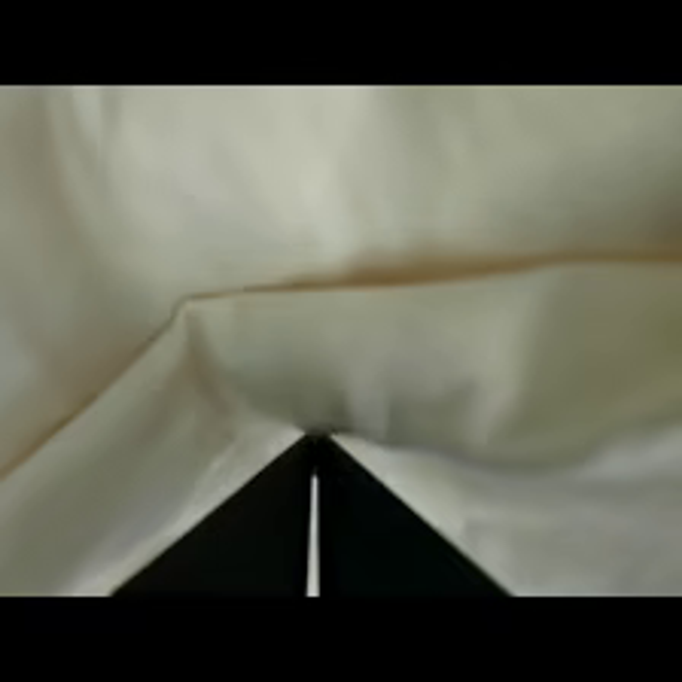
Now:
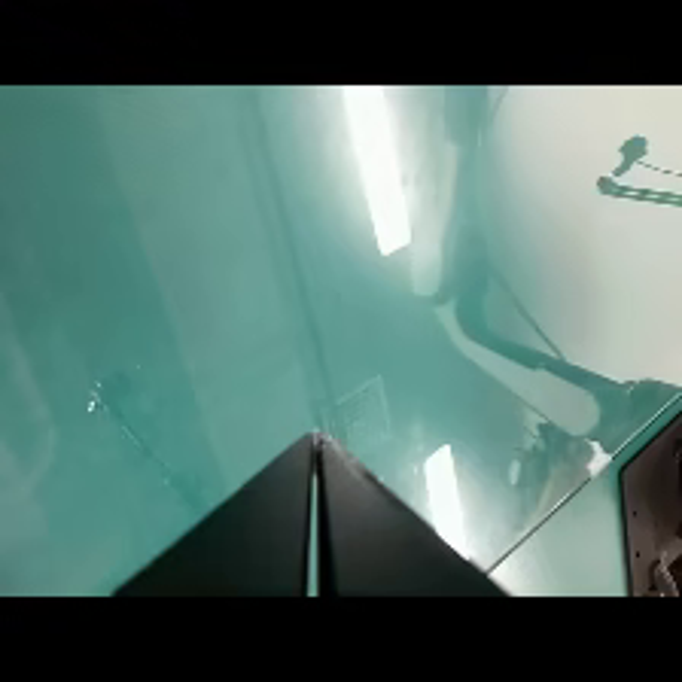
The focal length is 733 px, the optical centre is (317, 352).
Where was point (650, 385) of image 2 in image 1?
out of view
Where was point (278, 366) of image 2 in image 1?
out of view
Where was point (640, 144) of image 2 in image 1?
out of view
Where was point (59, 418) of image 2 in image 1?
out of view
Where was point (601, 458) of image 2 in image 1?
out of view
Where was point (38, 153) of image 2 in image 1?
out of view
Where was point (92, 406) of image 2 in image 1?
out of view
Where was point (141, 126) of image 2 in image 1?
out of view
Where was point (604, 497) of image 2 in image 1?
out of view
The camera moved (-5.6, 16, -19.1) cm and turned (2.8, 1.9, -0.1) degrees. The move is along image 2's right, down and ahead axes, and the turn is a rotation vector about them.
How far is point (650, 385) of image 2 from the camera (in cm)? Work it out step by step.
In image 1: out of view, so can't triangulate
Depth by eye ≈ 65.4 cm
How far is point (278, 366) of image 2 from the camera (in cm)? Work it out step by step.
In image 1: out of view, so can't triangulate
Depth by eye ≈ 39.1 cm
